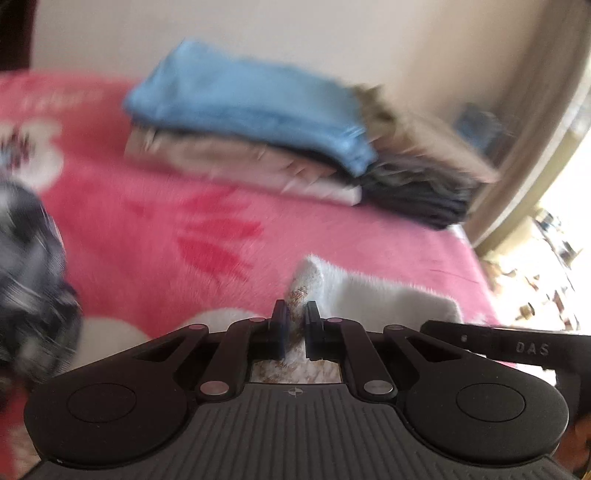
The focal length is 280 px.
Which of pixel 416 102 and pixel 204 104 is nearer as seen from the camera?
pixel 204 104

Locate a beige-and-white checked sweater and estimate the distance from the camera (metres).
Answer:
(388,299), 0.166 metres

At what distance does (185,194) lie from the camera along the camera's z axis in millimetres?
276

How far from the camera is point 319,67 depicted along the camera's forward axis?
1027 millimetres

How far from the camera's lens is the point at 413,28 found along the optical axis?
86.0cm

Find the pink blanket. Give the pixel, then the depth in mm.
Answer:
[148, 240], 224 mm

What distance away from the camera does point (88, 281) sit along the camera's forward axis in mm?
175

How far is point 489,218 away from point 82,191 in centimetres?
154.8

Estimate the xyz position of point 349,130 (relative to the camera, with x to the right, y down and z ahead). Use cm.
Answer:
(6.2, -13.0, 30.2)

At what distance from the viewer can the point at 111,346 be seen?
15.4 centimetres

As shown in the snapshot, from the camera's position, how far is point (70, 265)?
0.567 feet

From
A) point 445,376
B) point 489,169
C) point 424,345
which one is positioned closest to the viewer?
point 445,376

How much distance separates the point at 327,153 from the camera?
0.941 ft

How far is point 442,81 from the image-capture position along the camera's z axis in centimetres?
103.7

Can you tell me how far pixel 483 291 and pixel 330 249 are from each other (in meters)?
0.275

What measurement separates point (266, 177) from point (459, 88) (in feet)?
4.331

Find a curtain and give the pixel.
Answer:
(536, 129)

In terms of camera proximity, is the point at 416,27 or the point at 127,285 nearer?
the point at 127,285

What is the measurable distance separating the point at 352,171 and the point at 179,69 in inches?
9.58

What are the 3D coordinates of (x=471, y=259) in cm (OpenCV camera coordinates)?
(30.4, 2.9, 41.3)
